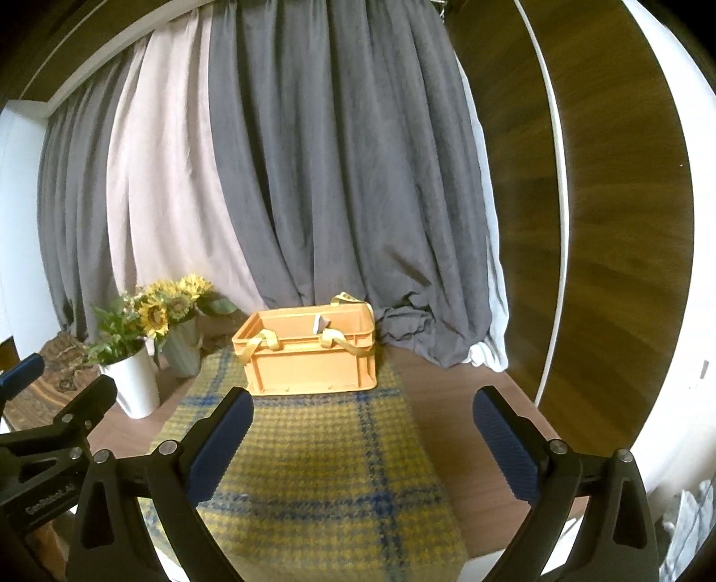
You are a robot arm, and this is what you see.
Query: What is the distance between the camera and the point at (550, 194)? Reply in plain English.
Result: 36.8 cm or so.
Query: How far from the camera would you say the point at (320, 361) is? Reply in plain English.
Result: That's 54.8 cm.
Query: Judging by depth only, is the point at (241, 193) nearer to the viewer than the point at (274, 277)? (yes/no)
Result: Yes
Query: Is the point at (221, 169) in excess of 90 cm from the lens? (yes/no)
Result: No
Query: In terms of distance to the camera, which is greater: the point at (470, 454) or the point at (198, 321)? Reply in plain English.
Result: It's the point at (198, 321).
Query: how far between the point at (320, 361) and the point at (221, 169)
Reply in plain English.
Result: It comes to 60.0 cm.
